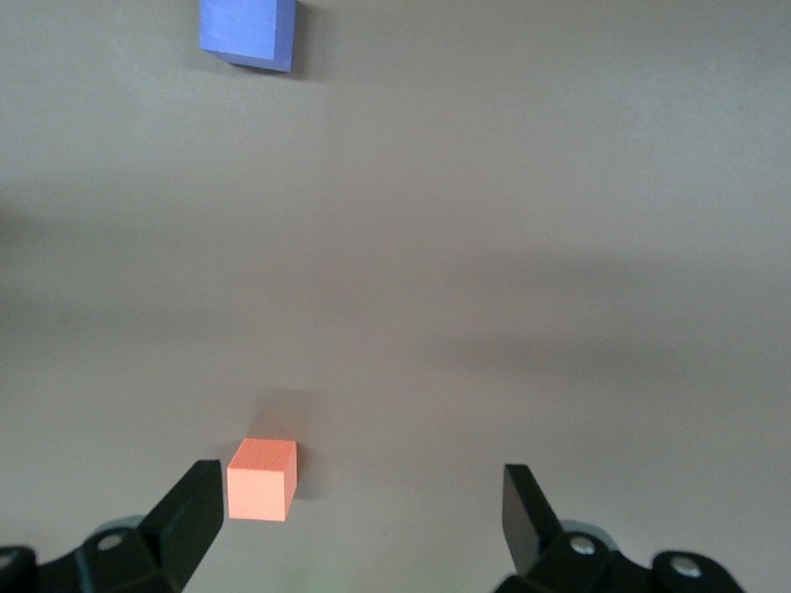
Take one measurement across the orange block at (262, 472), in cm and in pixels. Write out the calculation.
True size ≈ 8.4 cm
Opposite edges: (262, 439), (262, 519)
Apparent size = 519 - 439 = 80 px
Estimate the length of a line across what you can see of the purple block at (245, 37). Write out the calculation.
True size ≈ 7.7 cm
Opposite edges: (199, 37), (293, 37)
Apparent size = 293 - 199 = 94 px
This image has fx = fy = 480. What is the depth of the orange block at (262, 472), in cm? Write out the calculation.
Depth = focal length · true size / apparent size = 480 · 8.4 / 80 = 50.4 cm
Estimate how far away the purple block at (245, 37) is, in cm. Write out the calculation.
Depth = focal length · true size / apparent size = 480 · 7.7 / 94 = 39.3 cm
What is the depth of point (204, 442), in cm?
55.2
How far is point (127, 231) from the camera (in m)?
0.481
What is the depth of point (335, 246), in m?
0.485
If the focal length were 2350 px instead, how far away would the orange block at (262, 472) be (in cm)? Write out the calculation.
Depth = focal length · true size / apparent size = 2350 · 8.4 / 80 = 246.8 cm
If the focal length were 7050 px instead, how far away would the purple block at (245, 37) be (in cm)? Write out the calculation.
Depth = focal length · true size / apparent size = 7050 · 7.7 / 94 = 577.5 cm
